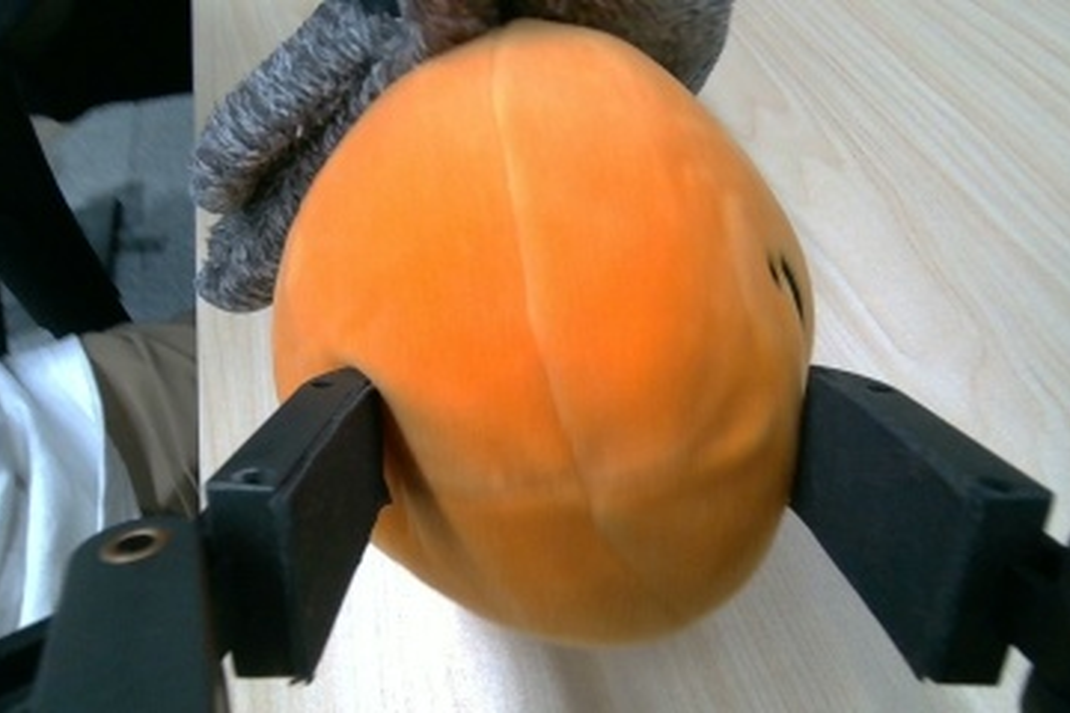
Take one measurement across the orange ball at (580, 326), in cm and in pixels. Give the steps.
Physical size ~ 6.9 cm
Endpoints: (384, 460), (773, 197)
Size in the image = sqrt((773 - 384)**2 + (460 - 197)**2) = 470 px
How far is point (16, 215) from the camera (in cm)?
42.0
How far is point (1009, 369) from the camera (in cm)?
19.7
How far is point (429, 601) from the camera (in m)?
0.183
